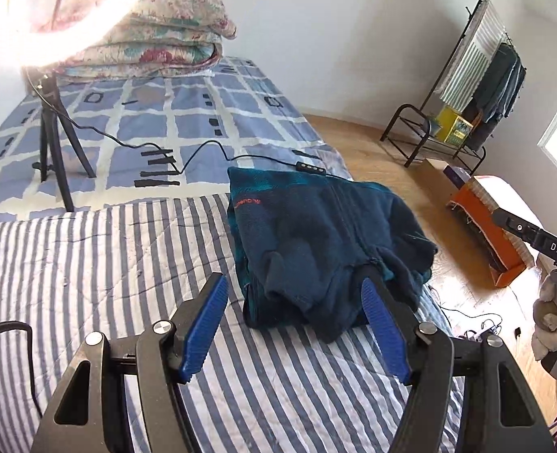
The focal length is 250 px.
Depth to pixel (472, 170), please.
A: 4.67 meters
B: 9.20 meters
C: 2.37 meters
D: 18.13 meters
Answer: C
Checking: how far is pixel (489, 299) from my camera right now?
A: 1.01 meters
B: 0.56 meters
Answer: A
how much behind pixel (339, 237) is pixel (455, 286)
A: 0.66 meters
B: 0.28 meters
C: 0.43 meters
D: 1.01 meters
Answer: A
I'd like the distance from the camera to pixel (461, 178).
A: 9.21 meters
B: 1.45 meters
C: 2.69 meters
D: 4.98 meters
Answer: B
Between pixel (492, 156) and pixel (328, 108), which is nearer the lens?
A: pixel (492, 156)
B: pixel (328, 108)
Answer: B
